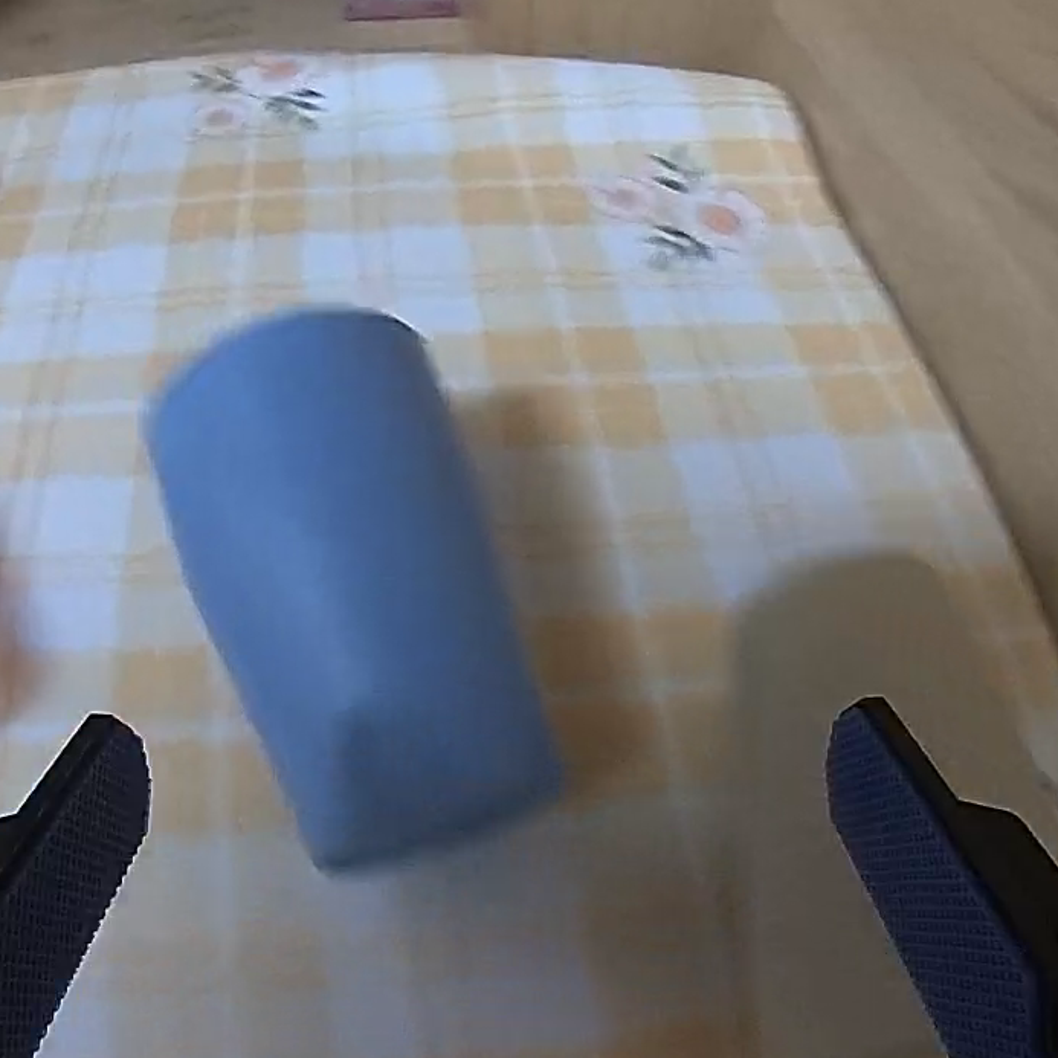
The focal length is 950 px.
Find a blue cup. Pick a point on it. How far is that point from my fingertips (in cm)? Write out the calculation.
Where the fingertips would meet: pixel (485, 740), depth ≈ 12.9 cm
Blue cup: pixel (312, 466), depth ≈ 18.4 cm
Ahead = object depth − fingertip depth = 18.4 − 12.9 = 5.5 cm
Right of the fingertips ≈ -3.4 cm
Down from the fingertips ≈ -3.9 cm
Straight-line distance = √(ahead² + right² + down²) = √(5.5² + (-3.4)² + (-3.9)²) = 7.6 cm
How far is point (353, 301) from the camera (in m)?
0.306
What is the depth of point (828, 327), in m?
0.314
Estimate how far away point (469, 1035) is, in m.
0.176
